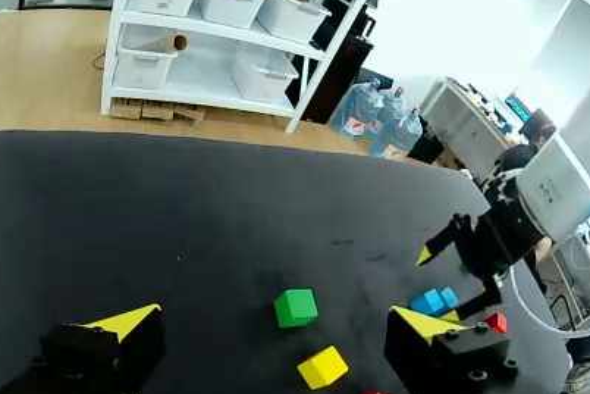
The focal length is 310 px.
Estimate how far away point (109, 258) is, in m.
0.267
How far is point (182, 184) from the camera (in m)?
0.364
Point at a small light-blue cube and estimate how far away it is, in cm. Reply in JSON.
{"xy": [427, 305], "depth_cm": 35.7}
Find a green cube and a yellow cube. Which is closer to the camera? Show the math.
Green cube: at (297, 309), depth: about 28.4 cm
Yellow cube: at (323, 368), depth: about 24.9 cm
Depths: 24.9 < 28.4
Answer: yellow cube
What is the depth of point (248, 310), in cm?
29.3
